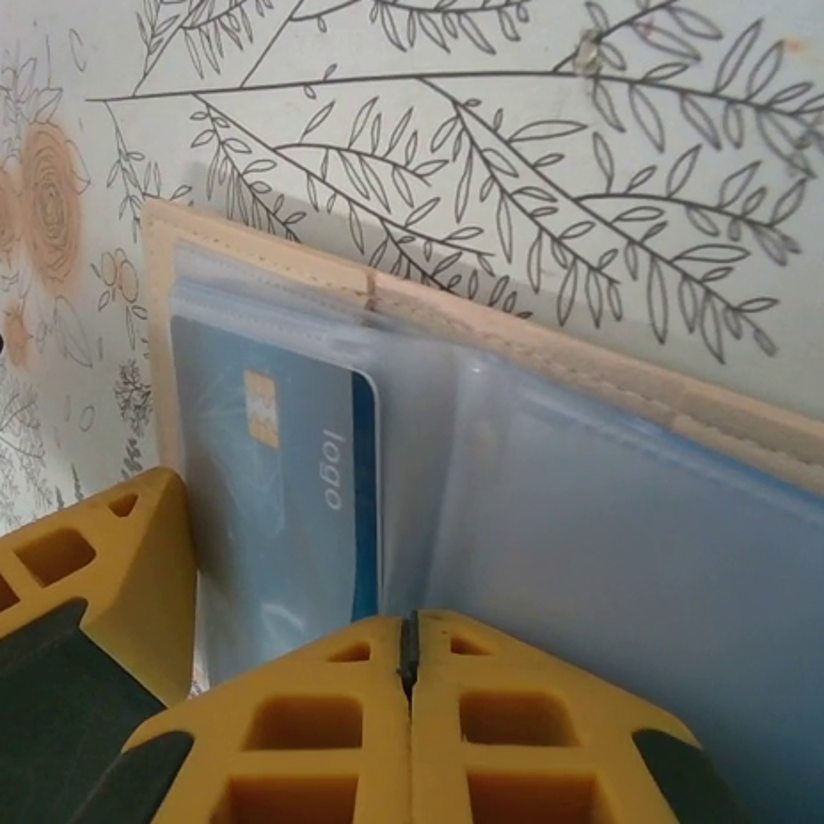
What tool-frame translation puts the tip on the card holder @ (638,389) in inches? Number only. Count right and down and forward as positive.
Answer:
1.0, -1.5, 0.0
What forward advance puts the fingertips level with the blue credit card @ (281,487) in inches? Number only.
Answer:
1.1
Which way is the blue credit card @ (281,487) from the fingertips, left or right, and how far in inches? Number only. Positive means right.
Answer:
-0.8
